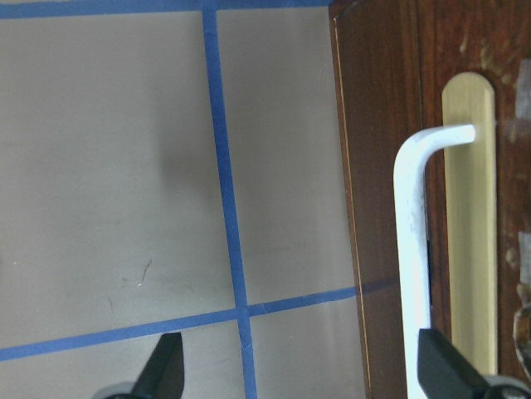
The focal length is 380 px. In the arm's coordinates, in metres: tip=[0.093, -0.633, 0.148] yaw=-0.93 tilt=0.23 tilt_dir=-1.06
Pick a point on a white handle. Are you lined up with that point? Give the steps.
White handle: at (413, 249)
Spot straight below the gripper: (241, 245)
Error right in the image ≈ 0.054 m
Error up in the image ≈ 0.034 m
Image right, in the arm's axes = (cos(yaw), sin(yaw)) = (cos(-0.93), sin(-0.93)) = (0.598, -0.802)
Image up, in the arm's axes = (-sin(yaw), cos(yaw)) = (0.802, 0.598)
Move = error right × image right + error up × image up = 0.054 × (0.598, -0.802) + 0.034 × (0.802, 0.598) = (0.060, -0.023) m
Target = tip + move = (0.093, -0.633) + (0.060, -0.023) = (0.153, -0.656) m
Distance to move = √(0.060² + (-0.023)²) = 0.064 m
Lined up (within 0.02 m)? 0.064 ≥ 0.02, so no
